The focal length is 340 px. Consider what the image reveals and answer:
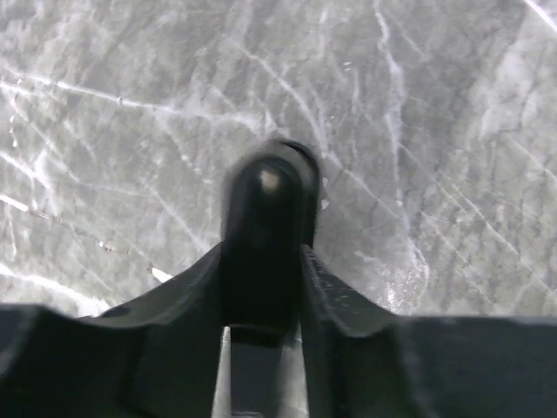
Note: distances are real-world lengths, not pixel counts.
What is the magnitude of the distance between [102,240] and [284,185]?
0.116 metres

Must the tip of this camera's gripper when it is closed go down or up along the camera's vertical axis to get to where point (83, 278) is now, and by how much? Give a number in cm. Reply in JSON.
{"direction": "down", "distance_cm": 1.9}

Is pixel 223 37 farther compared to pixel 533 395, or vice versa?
pixel 223 37

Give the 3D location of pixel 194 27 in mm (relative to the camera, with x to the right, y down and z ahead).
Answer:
(-40, -89, 164)

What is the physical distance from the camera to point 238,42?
0.162 meters

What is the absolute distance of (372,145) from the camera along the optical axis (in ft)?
0.527

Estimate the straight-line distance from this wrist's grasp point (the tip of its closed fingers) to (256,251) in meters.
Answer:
0.022

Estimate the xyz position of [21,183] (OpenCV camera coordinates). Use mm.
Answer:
(-140, -15, 184)

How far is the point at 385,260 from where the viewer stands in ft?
0.545

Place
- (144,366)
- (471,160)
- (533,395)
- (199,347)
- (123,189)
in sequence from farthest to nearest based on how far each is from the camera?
(123,189), (471,160), (199,347), (144,366), (533,395)

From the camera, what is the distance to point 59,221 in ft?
0.603

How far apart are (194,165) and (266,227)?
0.066 m

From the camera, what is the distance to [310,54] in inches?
6.27

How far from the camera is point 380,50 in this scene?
0.510ft

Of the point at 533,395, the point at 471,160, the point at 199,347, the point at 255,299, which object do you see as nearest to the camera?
the point at 533,395

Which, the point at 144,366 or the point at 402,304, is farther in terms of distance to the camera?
the point at 402,304

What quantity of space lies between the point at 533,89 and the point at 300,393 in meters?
0.184

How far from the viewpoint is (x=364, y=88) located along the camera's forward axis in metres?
0.158

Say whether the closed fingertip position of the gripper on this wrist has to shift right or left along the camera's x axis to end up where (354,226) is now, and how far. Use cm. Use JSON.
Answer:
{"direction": "right", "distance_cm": 4.3}

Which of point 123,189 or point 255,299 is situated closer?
point 255,299

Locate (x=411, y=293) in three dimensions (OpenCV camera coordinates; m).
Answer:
(0.066, 0.040, 0.166)

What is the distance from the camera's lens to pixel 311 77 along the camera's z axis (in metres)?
0.160

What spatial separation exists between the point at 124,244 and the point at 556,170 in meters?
0.213

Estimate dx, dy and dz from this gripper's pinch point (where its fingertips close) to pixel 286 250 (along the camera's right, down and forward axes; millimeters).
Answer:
(9, -3, -21)

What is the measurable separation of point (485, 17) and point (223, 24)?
11.9 centimetres

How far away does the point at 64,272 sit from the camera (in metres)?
0.187

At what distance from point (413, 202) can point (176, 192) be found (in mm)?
117
